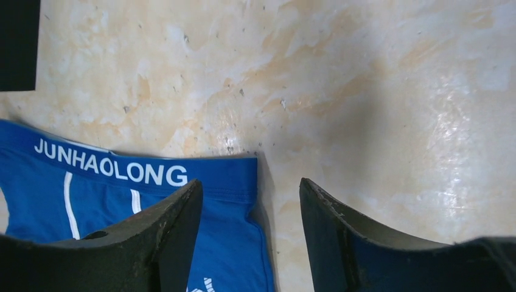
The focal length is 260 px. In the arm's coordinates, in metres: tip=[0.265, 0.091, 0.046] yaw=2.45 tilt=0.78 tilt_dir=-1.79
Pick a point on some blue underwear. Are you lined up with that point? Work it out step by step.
Blue underwear: pixel (76, 187)
Spot straight below the gripper: (273, 169)
Gap right in the picture ≈ -0.209 m
Gap up in the picture ≈ -0.042 m
Picture right, in the arm's axes = (cos(yaw), sin(yaw)) = (cos(2.45), sin(2.45)) = (-0.770, 0.638)
Picture up, in the arm's axes = (-sin(yaw), cos(yaw)) = (-0.638, -0.770)
Move = gap right · picture right + gap up · picture up = -0.209 · (-0.770, 0.638) + (-0.042) · (-0.638, -0.770) = (0.188, -0.101) m
Target = tip + move = (0.265, 0.091) + (0.188, -0.101) = (0.453, -0.010) m
Length of the move = √(0.188² + (-0.101)²) = 0.213 m
Lined up (within 0.02 m)? 0.213 ≥ 0.02, so no
